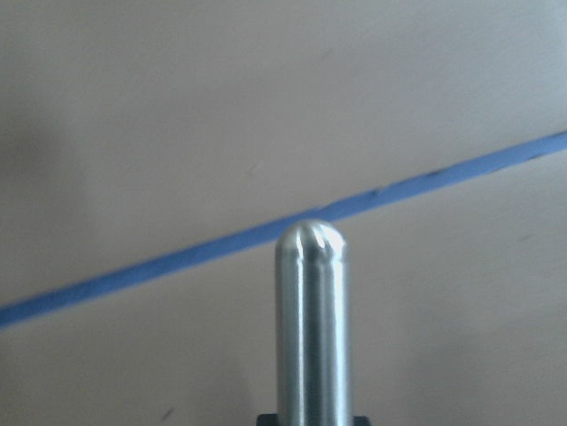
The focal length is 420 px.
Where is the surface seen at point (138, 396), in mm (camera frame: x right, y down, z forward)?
(-67, 85, 193)

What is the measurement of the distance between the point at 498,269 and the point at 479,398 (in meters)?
0.063

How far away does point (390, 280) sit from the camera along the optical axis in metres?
0.205

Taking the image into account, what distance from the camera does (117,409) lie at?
19.2 cm

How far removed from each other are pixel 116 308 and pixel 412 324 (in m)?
0.142

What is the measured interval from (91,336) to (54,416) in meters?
0.039

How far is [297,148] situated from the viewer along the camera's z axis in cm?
21.2

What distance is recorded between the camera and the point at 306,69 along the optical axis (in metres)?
0.217

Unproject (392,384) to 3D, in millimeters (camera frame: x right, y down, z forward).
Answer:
(52, 81, 199)

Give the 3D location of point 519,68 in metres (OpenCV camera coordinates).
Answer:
(0.126, -0.077, 0.223)

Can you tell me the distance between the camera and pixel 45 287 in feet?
0.648

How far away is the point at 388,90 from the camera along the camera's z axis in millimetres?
218

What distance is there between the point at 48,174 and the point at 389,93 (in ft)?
0.576

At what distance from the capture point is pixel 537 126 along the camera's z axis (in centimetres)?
21.9

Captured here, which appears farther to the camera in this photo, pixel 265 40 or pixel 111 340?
pixel 265 40

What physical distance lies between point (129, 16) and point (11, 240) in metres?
0.126

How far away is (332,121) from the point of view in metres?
0.215

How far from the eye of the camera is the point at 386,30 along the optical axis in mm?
222

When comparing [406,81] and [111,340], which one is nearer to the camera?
[111,340]

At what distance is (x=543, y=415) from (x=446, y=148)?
139 mm
